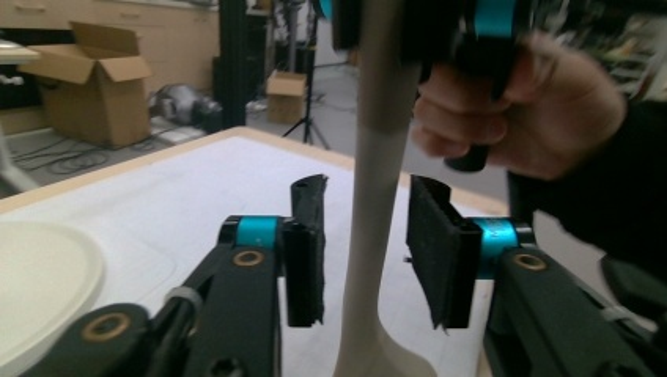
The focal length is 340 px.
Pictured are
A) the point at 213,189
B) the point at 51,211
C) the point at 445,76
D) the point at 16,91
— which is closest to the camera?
the point at 445,76

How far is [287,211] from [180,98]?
2.282m

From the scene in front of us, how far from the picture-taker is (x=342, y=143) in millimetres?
2643

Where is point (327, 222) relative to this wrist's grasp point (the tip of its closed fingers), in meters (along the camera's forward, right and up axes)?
(0.326, -0.017, -0.036)

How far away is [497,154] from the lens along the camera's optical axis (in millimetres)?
196

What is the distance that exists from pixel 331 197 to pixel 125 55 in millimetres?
2148

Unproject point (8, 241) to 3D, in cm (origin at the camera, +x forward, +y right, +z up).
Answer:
(32.4, -31.1, -5.0)

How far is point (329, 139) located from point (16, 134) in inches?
79.03

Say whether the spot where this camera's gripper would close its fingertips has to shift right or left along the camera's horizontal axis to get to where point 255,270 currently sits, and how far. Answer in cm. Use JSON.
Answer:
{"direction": "left", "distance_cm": 2.4}

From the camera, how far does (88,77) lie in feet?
6.038

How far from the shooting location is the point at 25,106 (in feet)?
6.801

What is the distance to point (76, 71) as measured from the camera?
1.815 m

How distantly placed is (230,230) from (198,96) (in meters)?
2.682

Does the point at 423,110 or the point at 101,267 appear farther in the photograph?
the point at 101,267

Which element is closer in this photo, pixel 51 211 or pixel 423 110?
pixel 423 110

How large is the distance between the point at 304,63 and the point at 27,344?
368.0 centimetres

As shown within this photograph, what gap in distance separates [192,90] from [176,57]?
0.660m

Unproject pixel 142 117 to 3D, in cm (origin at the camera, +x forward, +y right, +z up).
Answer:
(214.9, -121.1, 45.4)

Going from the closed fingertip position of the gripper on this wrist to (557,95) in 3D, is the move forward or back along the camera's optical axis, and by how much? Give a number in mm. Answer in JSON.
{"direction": "forward", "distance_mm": 55}

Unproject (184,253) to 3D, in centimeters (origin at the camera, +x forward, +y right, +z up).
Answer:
(35.6, -15.6, -6.8)

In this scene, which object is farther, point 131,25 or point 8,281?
point 131,25

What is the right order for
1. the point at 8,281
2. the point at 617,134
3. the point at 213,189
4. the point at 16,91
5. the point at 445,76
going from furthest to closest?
1. the point at 16,91
2. the point at 213,189
3. the point at 8,281
4. the point at 617,134
5. the point at 445,76

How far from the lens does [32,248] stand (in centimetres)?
31.9

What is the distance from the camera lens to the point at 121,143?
2075 millimetres

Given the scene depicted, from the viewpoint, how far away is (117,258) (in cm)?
33.8

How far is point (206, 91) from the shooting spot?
3264 millimetres

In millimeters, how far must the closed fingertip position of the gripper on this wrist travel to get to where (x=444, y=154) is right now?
91
